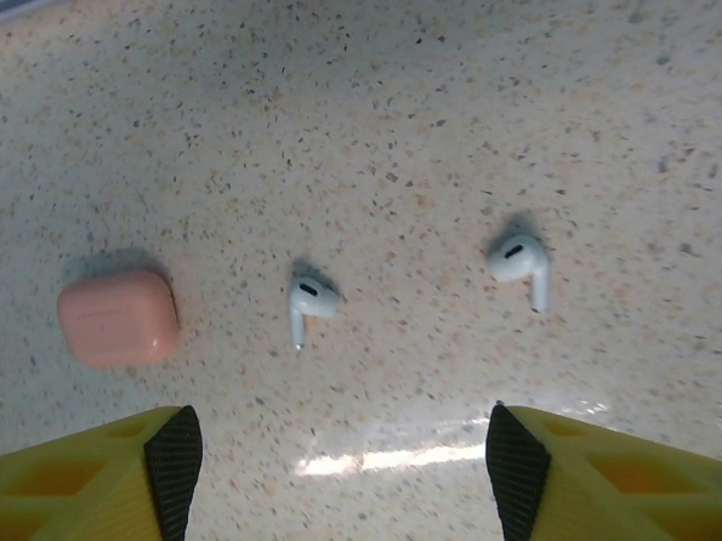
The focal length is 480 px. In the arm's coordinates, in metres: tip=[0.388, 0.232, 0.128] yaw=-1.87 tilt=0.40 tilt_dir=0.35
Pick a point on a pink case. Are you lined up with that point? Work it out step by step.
Pink case: pixel (119, 322)
Where the gripper would land: (408, 299)
Gap right in the picture ≈ -0.129 m
Gap up in the picture ≈ -0.012 m
Picture right, in the arm's axes = (cos(yaw), sin(yaw)) = (cos(-1.87), sin(-1.87)) = (-0.295, -0.956)
Picture up, in the arm's axes = (-sin(yaw), cos(yaw)) = (0.956, -0.295)
Move = gap right · picture right + gap up · picture up = -0.129 · (-0.295, -0.956) + (-0.012) · (0.956, -0.295) = (0.027, 0.127) m
New position = tip + move = (0.388, 0.232) + (0.027, 0.127) = (0.415, 0.359) m
Distance to move = √(0.027² + 0.127²) = 0.130 m
Lined up (within 0.02 m)? 0.130 ≥ 0.02, so no
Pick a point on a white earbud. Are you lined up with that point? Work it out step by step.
White earbud: pixel (521, 256)
Where the gripper would land: (408, 299)
Gap right in the picture ≈ 0.043 m
Gap up in the picture ≈ 0.021 m
Picture right, in the arm's axes = (cos(yaw), sin(yaw)) = (cos(-1.87), sin(-1.87)) = (-0.295, -0.956)
Picture up, in the arm's axes = (-sin(yaw), cos(yaw)) = (0.956, -0.295)
Move = gap right · picture right + gap up · picture up = 0.043 · (-0.295, -0.956) + 0.021 · (0.956, -0.295) = (0.007, -0.047) m
New position = tip + move = (0.388, 0.232) + (0.007, -0.047) = (0.395, 0.185) m
Distance to move = √(0.007² + (-0.047)²) = 0.048 m
Lined up (within 0.02 m)? 0.048 ≥ 0.02, so no
